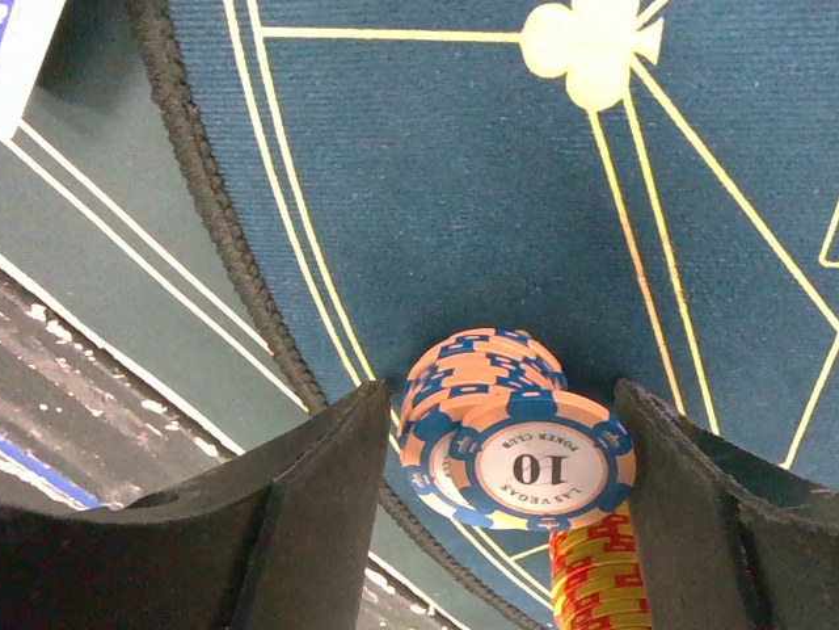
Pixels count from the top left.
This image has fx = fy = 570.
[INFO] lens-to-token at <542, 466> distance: 12cm.
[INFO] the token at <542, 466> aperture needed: 4cm.
